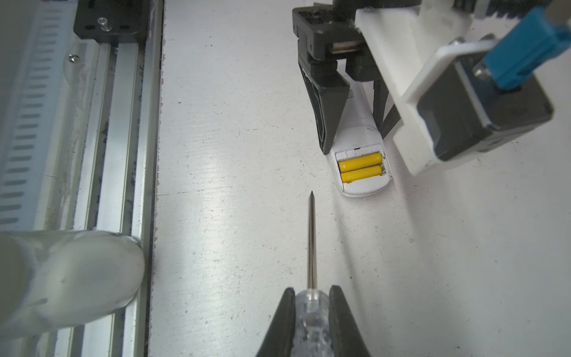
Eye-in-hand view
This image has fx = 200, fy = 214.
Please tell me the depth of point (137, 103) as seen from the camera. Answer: approximately 22.4 centimetres
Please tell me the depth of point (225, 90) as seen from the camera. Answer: approximately 23.6 centimetres
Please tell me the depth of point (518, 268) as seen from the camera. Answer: approximately 20.3 centimetres
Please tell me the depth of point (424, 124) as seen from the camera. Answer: approximately 9.0 centimetres
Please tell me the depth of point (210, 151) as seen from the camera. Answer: approximately 21.3 centimetres
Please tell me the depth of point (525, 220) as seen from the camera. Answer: approximately 22.0 centimetres
